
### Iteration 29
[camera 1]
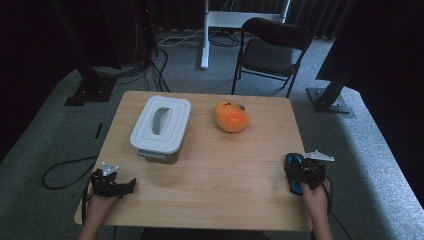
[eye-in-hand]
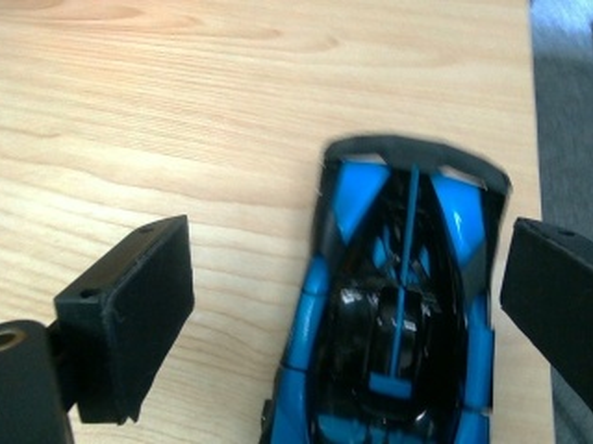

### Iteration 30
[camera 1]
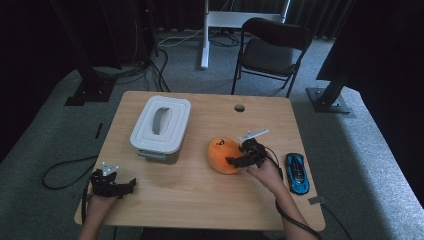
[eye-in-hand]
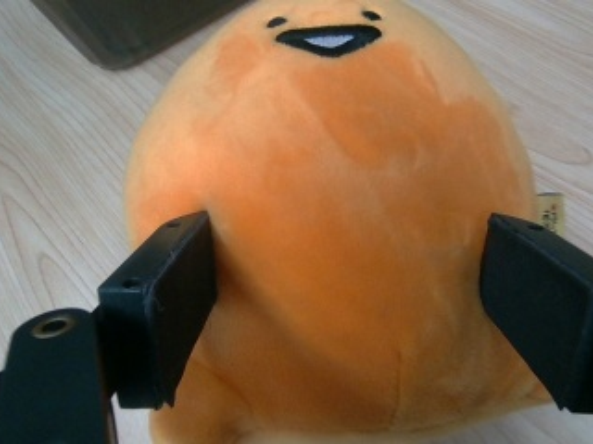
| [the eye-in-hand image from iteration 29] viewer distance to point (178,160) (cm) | 18.7 |
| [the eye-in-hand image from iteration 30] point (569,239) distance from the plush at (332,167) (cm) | 13.6 |
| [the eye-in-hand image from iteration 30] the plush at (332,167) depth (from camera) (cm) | 9.0 |
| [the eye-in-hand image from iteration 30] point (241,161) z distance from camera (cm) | 9.2 |
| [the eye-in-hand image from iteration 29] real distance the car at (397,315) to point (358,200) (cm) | 3.7 |
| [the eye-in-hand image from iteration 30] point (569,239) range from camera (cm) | 16.9 |
